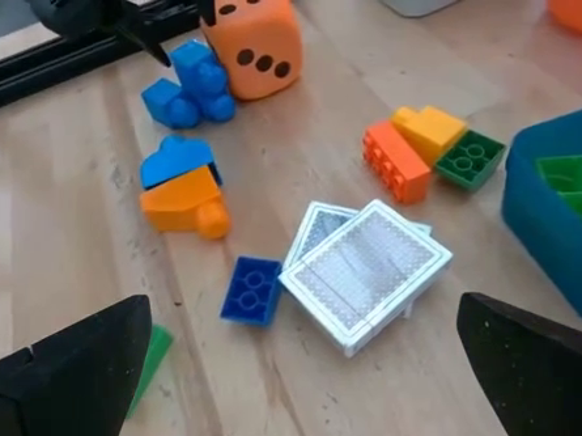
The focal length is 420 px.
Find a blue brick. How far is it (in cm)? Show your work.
Pixel: (253, 295)
Endpoints: (246, 323), (258, 259)
Size in pixels = √((258 - 246)² + (323 - 259)²) = 65 px
Actual size ≈ 4.7 cm
Depth = focal length × actual size / size in pixels = 420 × 4.7 / 65 = 30.4 cm
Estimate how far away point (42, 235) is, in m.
0.39
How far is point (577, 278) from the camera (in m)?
0.25
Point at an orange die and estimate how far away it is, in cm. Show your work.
Pixel: (253, 37)
Endpoints: (217, 54), (298, 34)
Size in pixels = √((298 - 217)² + (54 - 34)²) = 83 px
Actual size ≈ 8.0 cm
Depth = focal length × actual size / size in pixels = 420 × 8.0 / 83 = 40.5 cm
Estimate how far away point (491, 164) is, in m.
0.31
